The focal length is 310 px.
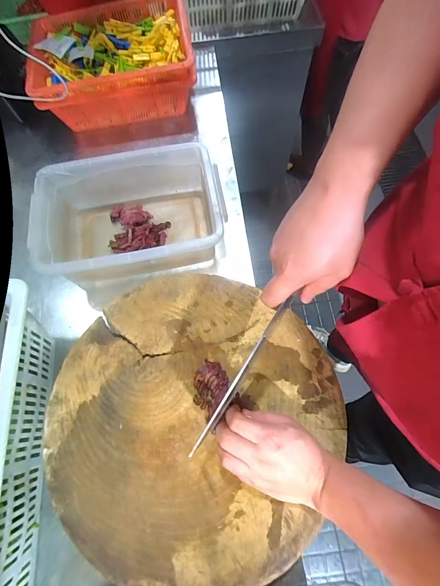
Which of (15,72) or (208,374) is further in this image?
(15,72)

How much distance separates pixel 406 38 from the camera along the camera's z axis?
244 mm

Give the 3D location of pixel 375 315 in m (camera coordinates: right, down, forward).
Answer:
(0.142, 0.020, 0.279)

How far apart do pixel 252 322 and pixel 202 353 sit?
8.9cm

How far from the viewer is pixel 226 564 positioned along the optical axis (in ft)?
1.21

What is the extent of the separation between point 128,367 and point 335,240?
34.2cm

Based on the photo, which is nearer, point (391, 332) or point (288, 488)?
point (391, 332)

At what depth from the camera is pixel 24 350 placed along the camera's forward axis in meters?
0.45

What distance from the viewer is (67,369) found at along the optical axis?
0.47 m

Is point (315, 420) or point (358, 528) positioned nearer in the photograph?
point (358, 528)

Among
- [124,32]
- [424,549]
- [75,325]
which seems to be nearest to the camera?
[424,549]

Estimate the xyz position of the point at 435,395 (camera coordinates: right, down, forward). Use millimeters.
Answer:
(176, 84, 252)

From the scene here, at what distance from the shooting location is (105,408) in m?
0.44

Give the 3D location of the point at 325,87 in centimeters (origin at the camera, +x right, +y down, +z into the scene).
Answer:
(40.9, -79.7, 118.4)

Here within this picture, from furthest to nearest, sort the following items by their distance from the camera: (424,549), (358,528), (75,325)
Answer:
(75,325) > (358,528) > (424,549)

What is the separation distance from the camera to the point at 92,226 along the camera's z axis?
0.65 meters

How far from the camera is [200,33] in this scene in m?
0.90

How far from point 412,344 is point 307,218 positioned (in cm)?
14.1

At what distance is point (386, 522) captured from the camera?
287 millimetres

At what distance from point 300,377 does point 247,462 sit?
0.14 meters

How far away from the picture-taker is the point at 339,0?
0.93 m

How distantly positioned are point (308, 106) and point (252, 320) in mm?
1207

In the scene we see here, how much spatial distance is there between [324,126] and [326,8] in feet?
1.47
